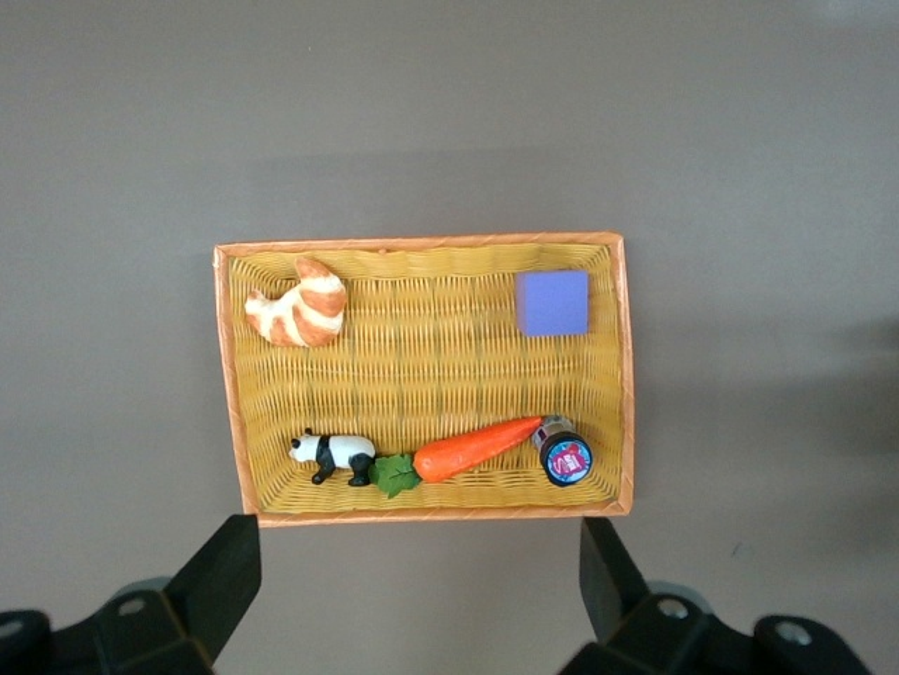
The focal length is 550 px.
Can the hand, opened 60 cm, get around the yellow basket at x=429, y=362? Yes
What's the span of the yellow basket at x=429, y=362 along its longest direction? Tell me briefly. The overall length of the yellow basket at x=429, y=362 works out to 39.7 cm.
